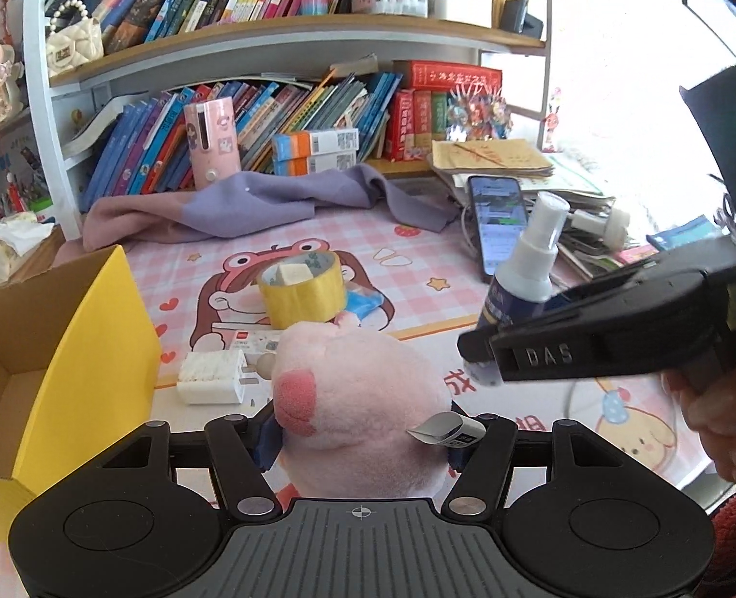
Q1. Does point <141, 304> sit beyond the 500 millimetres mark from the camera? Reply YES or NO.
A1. NO

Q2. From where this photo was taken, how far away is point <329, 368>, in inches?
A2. 4.1

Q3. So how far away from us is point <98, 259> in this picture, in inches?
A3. 9.4

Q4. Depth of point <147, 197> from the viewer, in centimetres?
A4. 45.2

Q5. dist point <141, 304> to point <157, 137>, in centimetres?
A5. 42.7

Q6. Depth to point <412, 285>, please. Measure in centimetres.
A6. 39.6

